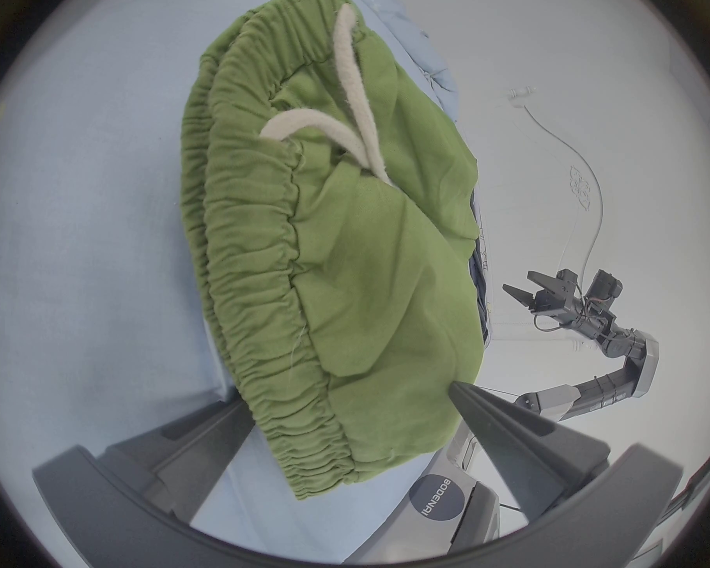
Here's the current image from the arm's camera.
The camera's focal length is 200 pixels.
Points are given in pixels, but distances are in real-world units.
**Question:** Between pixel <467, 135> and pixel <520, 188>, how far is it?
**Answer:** Approximately 0.46 meters.

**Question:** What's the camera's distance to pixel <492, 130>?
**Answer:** Approximately 0.80 meters.

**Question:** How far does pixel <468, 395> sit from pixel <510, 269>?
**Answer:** Approximately 0.95 meters.

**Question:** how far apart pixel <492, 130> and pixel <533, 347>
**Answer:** Approximately 1.12 meters.

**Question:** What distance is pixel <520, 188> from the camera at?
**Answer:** Approximately 0.73 meters.

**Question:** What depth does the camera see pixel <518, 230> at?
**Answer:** Approximately 0.74 meters.

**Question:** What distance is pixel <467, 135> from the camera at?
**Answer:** Approximately 0.91 meters.

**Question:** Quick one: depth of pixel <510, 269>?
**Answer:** Approximately 0.77 meters.

